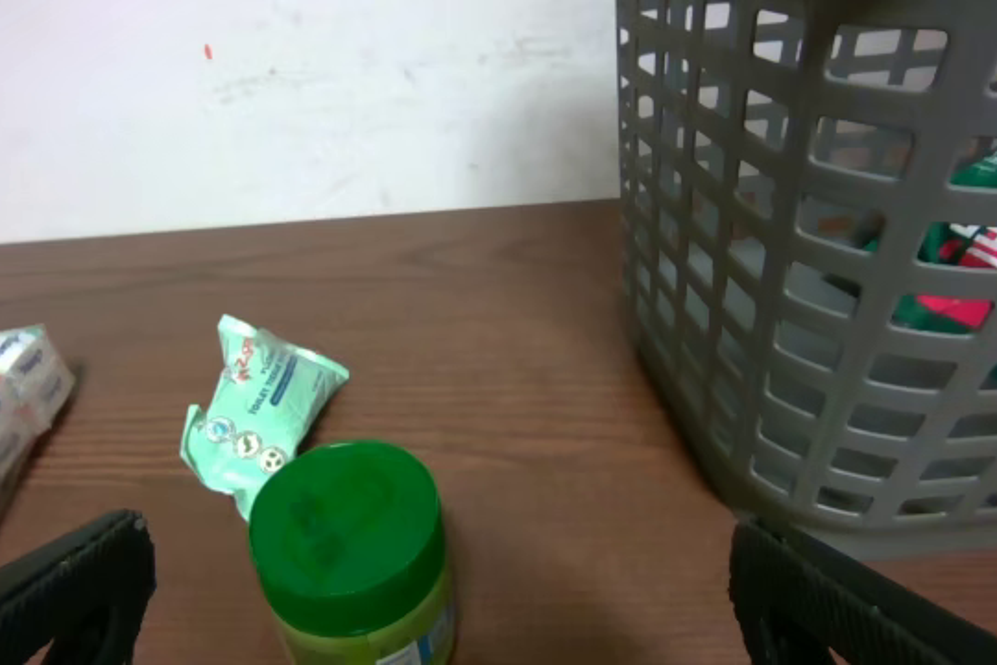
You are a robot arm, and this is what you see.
Query: Is the right half of the image free of the green-lidded jar?
Result: Yes.
Query: Which of the gripper's sides, left or right, faces away from the mint-green sachet near column 279, row 381 from the wrist camera's view?
Result: Right.
Query: If the picture loses rows of pixels from its top, does the green-lidded jar outlast the mint-green sachet near column 279, row 381?
Result: Yes.
Query: Assuming identical actual sizes, which would cover fewer pixels: the mint-green sachet near column 279, row 381 or the green-lidded jar?
Result: The mint-green sachet.
